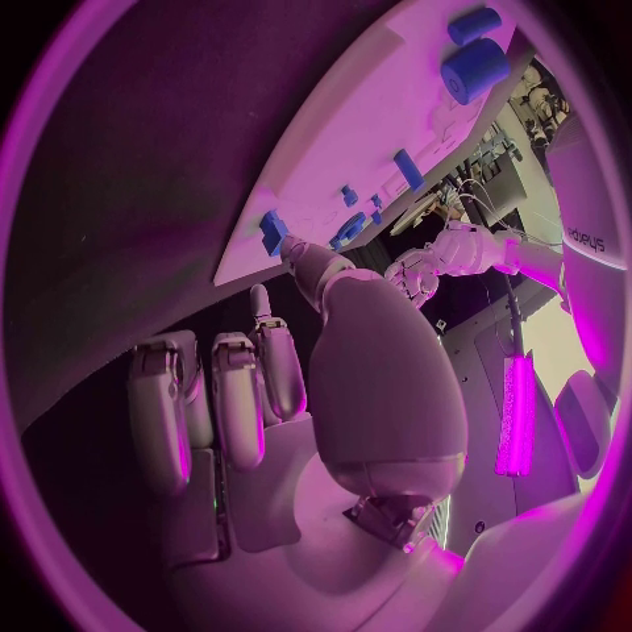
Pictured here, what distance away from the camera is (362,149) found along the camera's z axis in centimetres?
10.9

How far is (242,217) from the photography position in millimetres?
122

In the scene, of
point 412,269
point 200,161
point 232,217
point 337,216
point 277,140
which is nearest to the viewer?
point 200,161

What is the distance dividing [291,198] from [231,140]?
53 millimetres

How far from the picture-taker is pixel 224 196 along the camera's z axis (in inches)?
3.90

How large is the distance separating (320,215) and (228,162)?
5.45 inches

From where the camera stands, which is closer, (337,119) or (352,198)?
(337,119)

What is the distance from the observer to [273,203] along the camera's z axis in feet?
0.423

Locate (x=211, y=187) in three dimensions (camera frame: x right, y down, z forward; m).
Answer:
(-0.060, -0.062, 0.086)

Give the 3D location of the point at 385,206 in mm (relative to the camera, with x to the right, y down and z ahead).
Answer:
(168, -201, 355)

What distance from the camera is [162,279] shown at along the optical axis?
111 mm

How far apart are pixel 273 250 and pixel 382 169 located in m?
0.137

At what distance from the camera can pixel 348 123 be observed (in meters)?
0.079

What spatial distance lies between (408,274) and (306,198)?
350 mm

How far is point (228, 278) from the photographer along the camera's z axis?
0.605 ft

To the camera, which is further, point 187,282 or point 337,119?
point 187,282

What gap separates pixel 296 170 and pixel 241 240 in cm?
7.5

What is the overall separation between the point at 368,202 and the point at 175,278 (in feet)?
0.936

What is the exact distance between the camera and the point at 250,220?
0.129 metres

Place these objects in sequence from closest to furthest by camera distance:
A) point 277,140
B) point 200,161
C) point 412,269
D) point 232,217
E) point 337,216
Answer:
1. point 200,161
2. point 277,140
3. point 232,217
4. point 337,216
5. point 412,269

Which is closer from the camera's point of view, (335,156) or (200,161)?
(200,161)

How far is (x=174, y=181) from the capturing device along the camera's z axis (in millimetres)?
64

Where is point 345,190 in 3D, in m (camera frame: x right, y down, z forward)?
(0.031, -0.092, 0.145)
